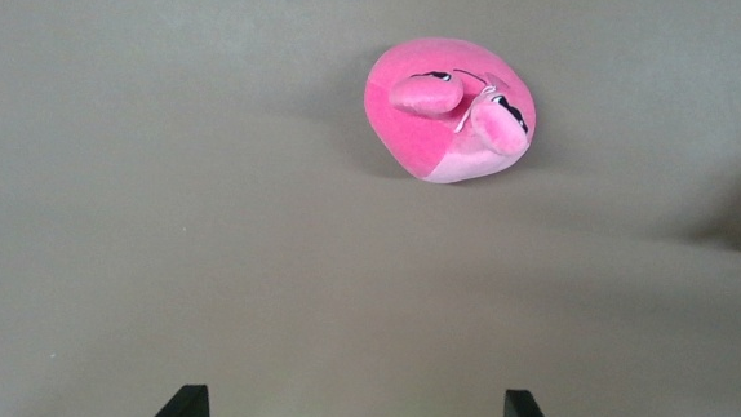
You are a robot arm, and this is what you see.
Can the hand, opened 8 cm, get around the pink toy near 449,109? Answer yes or no.

no

